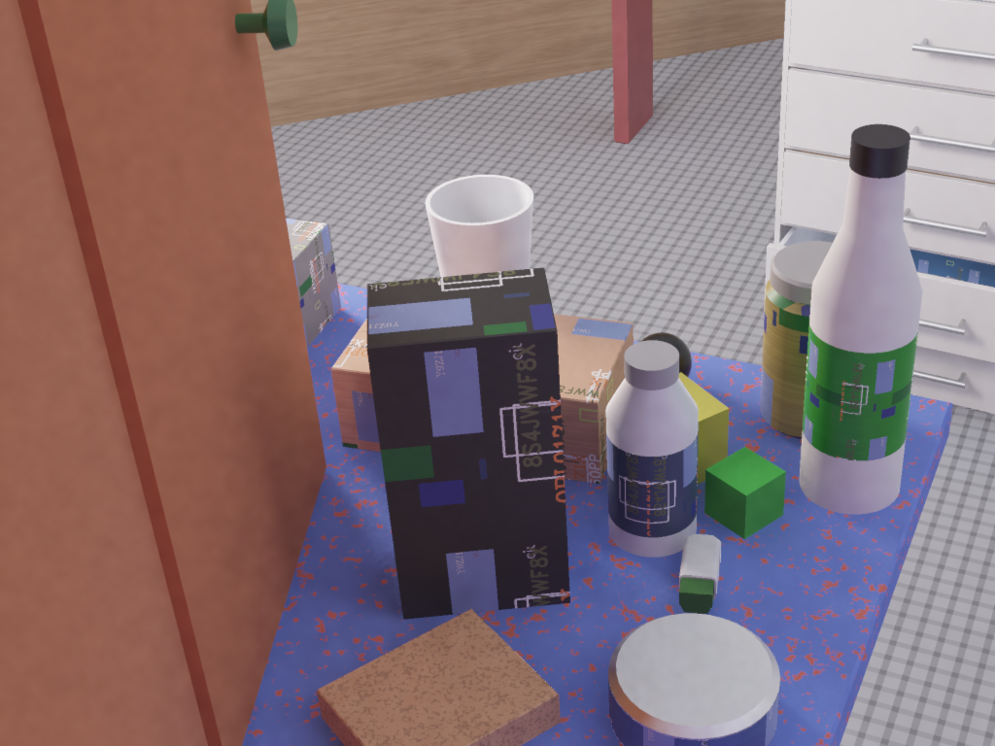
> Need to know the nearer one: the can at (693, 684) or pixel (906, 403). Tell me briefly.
The can at (693, 684) is closer to the camera.
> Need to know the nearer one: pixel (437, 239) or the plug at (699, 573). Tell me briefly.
The plug at (699, 573) is closer to the camera.
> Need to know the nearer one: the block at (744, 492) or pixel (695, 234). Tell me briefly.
The block at (744, 492) is closer to the camera.
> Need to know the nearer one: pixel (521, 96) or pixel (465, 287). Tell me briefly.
Pixel (465, 287) is closer to the camera.
